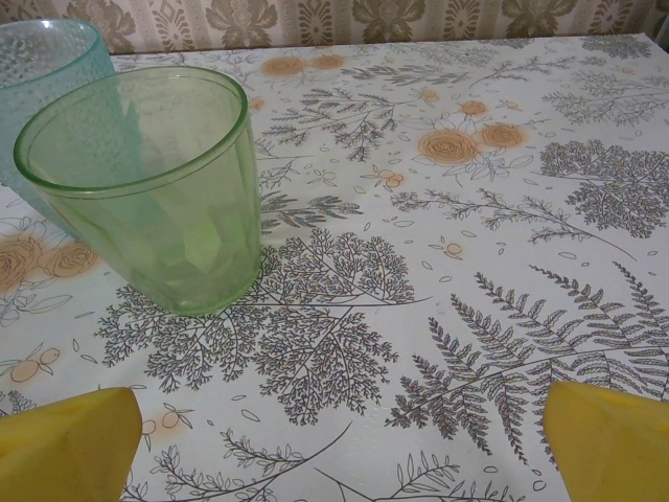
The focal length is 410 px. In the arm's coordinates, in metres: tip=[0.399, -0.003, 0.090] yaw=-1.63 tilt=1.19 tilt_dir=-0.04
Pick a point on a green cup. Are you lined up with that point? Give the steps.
Green cup: pixel (142, 157)
Where the gripper would land if it went straight down: (351, 488)
Gap right in the image ~ -0.094 m
Gap up in the image ~ 0.128 m
Image right, in the arm's axes = (cos(yaw), sin(yaw)) = (cos(-1.63), sin(-1.63)) = (-0.059, -0.998)
Image up, in the arm's axes = (-sin(yaw), cos(yaw)) = (0.998, -0.059)
Move = gap right * image right + gap up * image up = -0.094 * (-0.059, -0.998) + 0.128 * (0.998, -0.059) = (0.133, 0.086) m
Goal = tip + move = (0.399, -0.003) + (0.133, 0.086) = (0.532, 0.083) m
Length of the move = sqrt(0.133**2 + 0.086**2) = 0.158 m
Lined up (within 0.02 m)? 0.158 >= 0.02, so no
